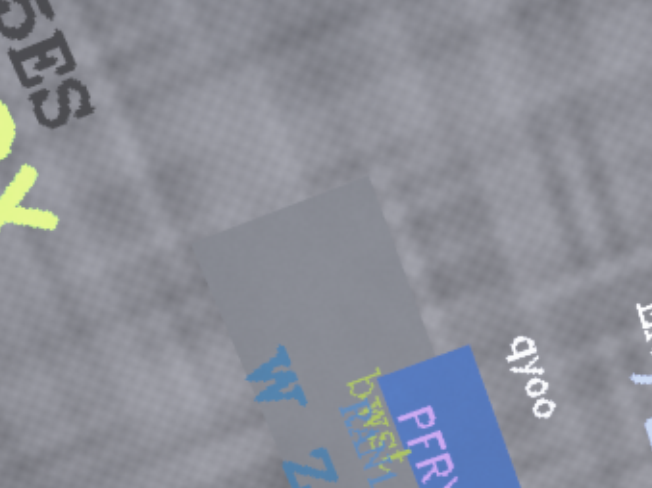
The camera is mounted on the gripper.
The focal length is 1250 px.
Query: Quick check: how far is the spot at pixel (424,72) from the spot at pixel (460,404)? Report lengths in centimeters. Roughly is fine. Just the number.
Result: 5
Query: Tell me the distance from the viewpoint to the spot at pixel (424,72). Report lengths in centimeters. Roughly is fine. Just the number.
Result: 16
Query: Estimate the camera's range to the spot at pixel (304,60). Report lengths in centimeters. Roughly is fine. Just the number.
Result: 16
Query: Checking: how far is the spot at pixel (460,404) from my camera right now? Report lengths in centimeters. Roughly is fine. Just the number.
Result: 18
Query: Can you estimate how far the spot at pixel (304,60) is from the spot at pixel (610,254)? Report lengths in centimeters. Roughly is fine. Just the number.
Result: 5
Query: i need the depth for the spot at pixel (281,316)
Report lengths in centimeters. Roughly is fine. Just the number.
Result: 17
